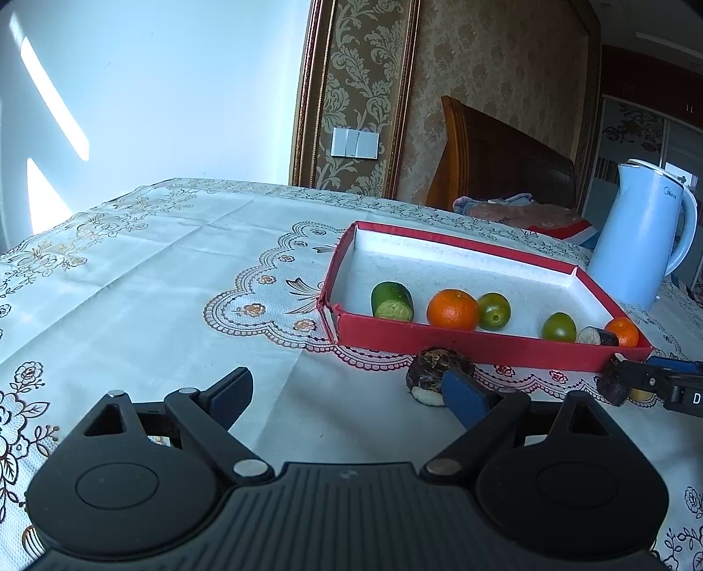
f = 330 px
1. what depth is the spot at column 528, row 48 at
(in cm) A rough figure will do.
About 129 cm from the camera.
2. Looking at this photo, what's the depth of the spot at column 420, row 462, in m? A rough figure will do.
The depth is 0.15 m.
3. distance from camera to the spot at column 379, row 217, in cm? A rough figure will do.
The depth is 54 cm.
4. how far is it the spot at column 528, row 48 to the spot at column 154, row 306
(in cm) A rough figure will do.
Straight line: 214 cm.
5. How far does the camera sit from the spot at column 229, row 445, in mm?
About 67 mm from the camera.
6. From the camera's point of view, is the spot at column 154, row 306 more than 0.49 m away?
no
